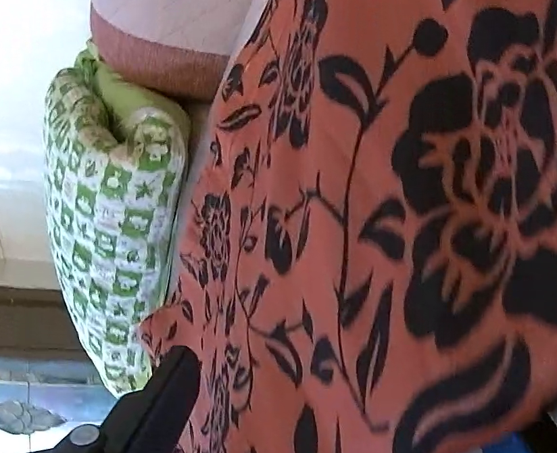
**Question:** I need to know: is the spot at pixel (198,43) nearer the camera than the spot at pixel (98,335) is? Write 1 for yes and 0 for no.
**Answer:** 1

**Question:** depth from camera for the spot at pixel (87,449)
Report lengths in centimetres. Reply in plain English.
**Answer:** The spot at pixel (87,449) sits about 6.9 centimeters away.

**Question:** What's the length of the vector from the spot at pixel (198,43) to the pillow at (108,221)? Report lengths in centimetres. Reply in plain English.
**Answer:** ~25.7 centimeters

